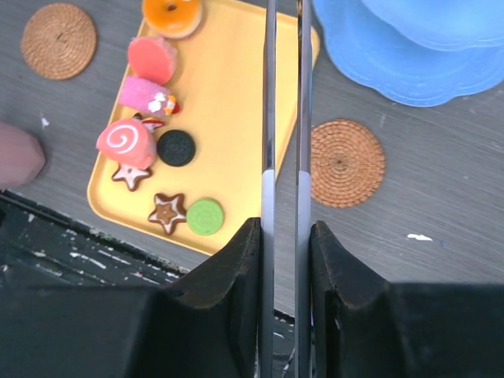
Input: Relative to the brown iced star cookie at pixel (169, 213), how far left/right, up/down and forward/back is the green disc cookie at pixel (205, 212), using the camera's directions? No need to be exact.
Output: Right by 4 cm, then up by 0 cm, then forward by 0 cm
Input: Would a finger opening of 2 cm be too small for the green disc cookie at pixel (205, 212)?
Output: Yes
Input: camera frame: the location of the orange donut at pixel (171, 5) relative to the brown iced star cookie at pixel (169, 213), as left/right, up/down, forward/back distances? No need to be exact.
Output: Right by 0 cm, then up by 25 cm, then back by 1 cm
